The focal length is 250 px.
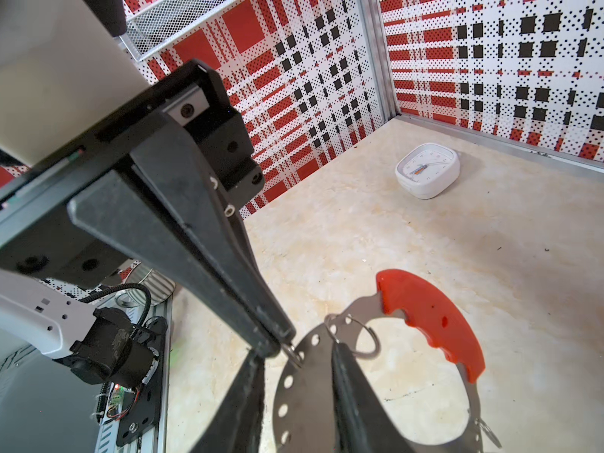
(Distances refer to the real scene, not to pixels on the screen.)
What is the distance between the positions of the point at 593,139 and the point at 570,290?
269 mm

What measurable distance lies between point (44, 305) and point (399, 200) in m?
0.568

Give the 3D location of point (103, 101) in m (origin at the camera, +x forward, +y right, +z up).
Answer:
(0.092, -0.073, 0.043)

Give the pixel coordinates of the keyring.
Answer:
(307, 392)

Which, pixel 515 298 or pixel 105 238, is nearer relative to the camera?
pixel 105 238

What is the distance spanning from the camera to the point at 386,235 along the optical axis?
44.9 cm

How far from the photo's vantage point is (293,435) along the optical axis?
0.300 ft

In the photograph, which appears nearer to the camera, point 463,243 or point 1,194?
point 1,194

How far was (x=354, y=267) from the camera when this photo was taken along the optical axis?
17.05 inches

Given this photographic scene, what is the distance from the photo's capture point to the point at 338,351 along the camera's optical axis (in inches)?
3.45

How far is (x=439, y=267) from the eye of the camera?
37.3 centimetres

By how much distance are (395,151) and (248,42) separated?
40.3 cm

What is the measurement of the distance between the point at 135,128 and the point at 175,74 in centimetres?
3.1

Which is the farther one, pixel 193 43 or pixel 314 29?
pixel 314 29

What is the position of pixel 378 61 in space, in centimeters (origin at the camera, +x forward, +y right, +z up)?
(66.1, 20.2, 40.6)

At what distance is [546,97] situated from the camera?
42.2cm

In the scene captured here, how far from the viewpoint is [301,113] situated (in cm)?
67.1

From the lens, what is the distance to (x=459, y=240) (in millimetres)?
388
